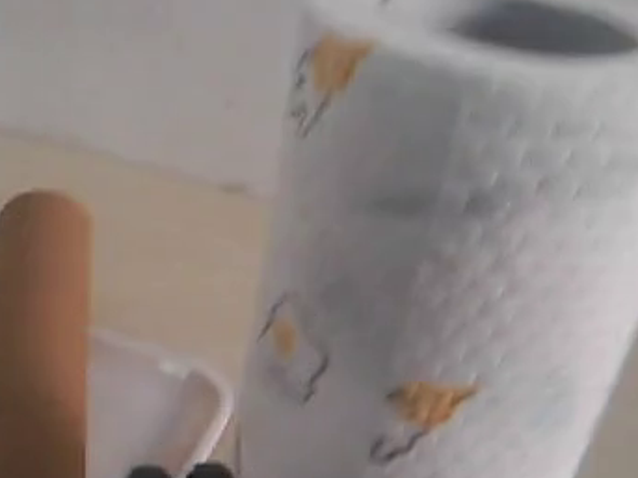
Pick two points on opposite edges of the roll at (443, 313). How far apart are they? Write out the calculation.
True size ≈ 7.5 cm
Edges: (271, 239), (611, 385)
Apparent size = √((611 - 271)² + (385 - 239)²) = 370 px
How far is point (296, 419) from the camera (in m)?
0.201
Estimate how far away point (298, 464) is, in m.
0.206
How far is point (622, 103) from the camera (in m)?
0.148
